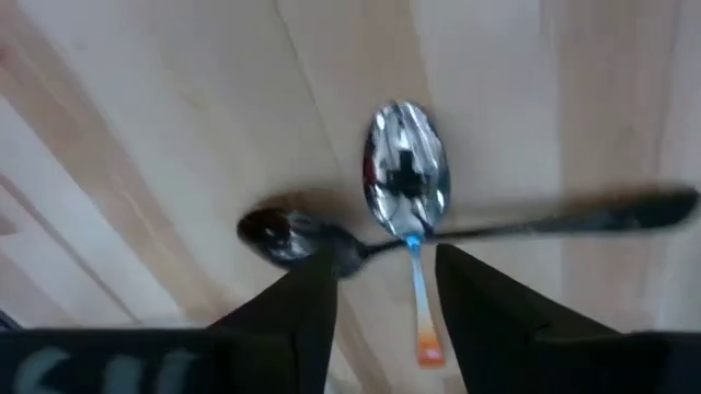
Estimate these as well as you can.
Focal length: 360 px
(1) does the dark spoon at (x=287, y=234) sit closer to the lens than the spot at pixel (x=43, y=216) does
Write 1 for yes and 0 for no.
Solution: 1
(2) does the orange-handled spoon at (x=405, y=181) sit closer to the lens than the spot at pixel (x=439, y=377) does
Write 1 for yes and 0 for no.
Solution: 1
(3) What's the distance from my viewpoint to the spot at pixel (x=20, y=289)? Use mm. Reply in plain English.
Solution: The camera is separated from the spot at pixel (x=20, y=289) by 229mm.
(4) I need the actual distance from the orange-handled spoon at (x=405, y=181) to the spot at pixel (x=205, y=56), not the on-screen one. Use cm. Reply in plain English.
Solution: The distance of the orange-handled spoon at (x=405, y=181) from the spot at pixel (x=205, y=56) is about 9.2cm.
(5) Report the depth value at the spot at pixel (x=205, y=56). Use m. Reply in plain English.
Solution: The estimated depth of the spot at pixel (x=205, y=56) from the camera is 0.134m.
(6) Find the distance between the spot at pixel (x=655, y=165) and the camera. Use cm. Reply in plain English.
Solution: The distance from the camera to the spot at pixel (x=655, y=165) is 14.1cm.
